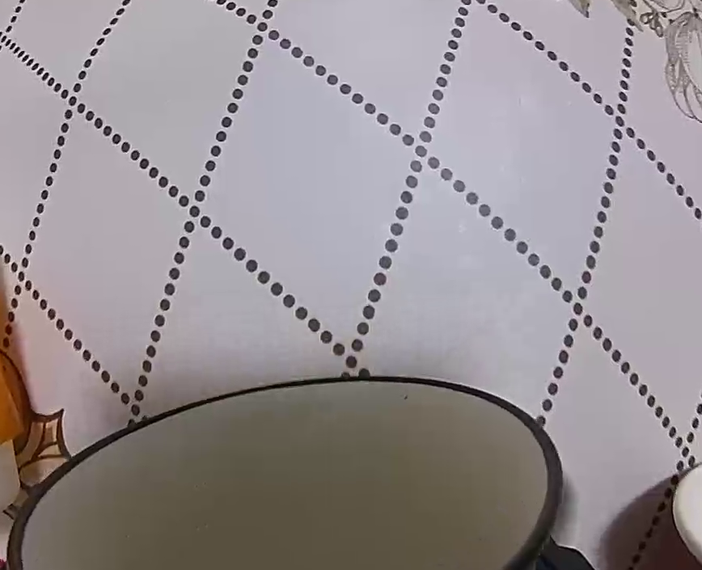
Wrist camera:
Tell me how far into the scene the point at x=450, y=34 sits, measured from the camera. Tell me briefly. The point at x=450, y=34 sits about 142 millimetres away.
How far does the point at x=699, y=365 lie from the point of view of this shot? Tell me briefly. I'd estimate 132 millimetres.
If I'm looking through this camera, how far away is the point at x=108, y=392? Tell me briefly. 139 millimetres from the camera.
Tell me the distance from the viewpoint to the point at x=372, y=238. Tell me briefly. Somewhere near 139 millimetres.
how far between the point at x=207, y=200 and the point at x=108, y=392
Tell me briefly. About 67 millimetres apart.
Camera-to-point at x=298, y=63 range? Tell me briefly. That's 143 millimetres.
